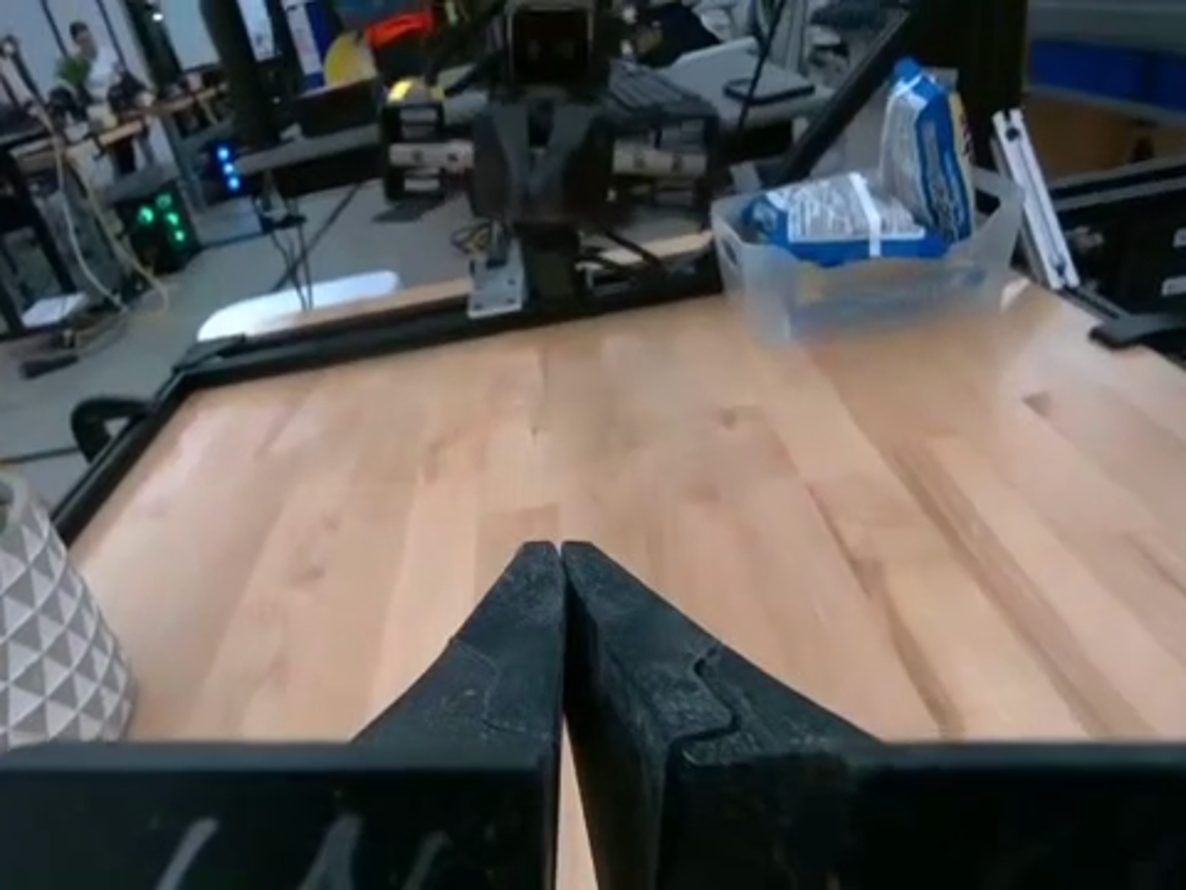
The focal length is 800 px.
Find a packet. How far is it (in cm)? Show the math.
Location: (925, 147)
Opposite edges: (920, 67), (929, 227)
Apparent span = √((929 - 920)² + (227 - 67)²) = 160 px
True span ≈ 11.8 cm
Depth = focal length × true span / apparent span = 800 × 11.8 / 160 = 59.0 cm
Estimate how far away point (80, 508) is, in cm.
58.9
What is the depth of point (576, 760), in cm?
9.3
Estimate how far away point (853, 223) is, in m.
0.561
